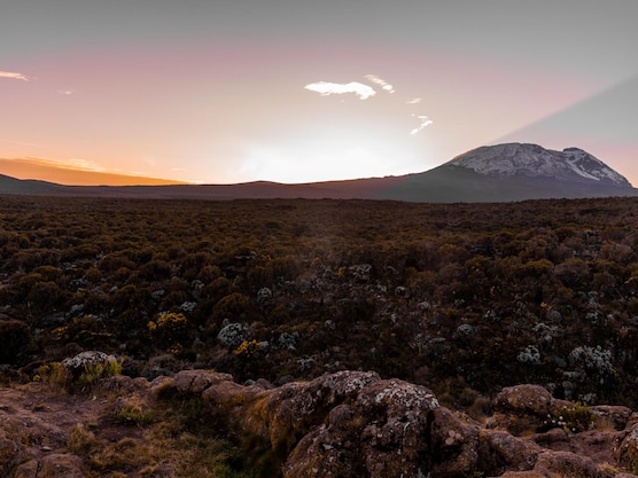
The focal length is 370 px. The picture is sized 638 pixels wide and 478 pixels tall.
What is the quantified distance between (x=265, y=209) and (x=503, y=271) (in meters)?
47.2

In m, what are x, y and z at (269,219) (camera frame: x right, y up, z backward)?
(-6.32, 2.44, -46.12)

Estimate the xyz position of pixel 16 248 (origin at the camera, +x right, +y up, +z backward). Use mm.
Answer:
(-20281, -624, -24050)

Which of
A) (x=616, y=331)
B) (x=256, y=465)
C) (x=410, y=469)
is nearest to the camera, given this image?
(x=410, y=469)

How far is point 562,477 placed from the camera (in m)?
4.85

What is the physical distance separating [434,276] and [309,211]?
41.2 metres

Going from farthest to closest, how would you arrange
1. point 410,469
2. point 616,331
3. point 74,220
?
point 74,220, point 616,331, point 410,469

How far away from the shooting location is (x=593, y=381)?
35.6 ft

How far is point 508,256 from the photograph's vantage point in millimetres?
20972

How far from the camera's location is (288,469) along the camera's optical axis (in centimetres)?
595

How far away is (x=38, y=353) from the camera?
12885 millimetres

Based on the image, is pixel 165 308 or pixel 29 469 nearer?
pixel 29 469

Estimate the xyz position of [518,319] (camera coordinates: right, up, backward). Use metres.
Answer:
(7.55, -3.06, -14.18)

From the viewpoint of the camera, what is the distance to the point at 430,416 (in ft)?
19.6

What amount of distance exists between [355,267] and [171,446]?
14.7 metres

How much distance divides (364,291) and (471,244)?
9971mm

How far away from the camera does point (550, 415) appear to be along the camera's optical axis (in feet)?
25.3

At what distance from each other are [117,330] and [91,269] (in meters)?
7.18

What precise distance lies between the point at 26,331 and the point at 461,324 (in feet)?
54.2

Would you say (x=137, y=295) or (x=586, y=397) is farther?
(x=137, y=295)

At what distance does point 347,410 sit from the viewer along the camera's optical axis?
629 cm

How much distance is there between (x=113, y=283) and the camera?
1936 cm

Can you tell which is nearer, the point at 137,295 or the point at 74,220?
the point at 137,295
